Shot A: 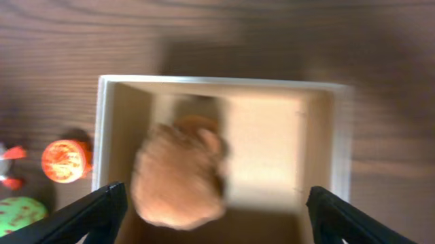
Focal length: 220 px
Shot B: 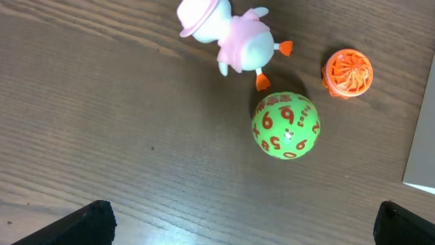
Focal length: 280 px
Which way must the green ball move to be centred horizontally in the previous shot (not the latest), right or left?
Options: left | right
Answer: right
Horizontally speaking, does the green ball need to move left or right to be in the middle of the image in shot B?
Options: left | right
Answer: left
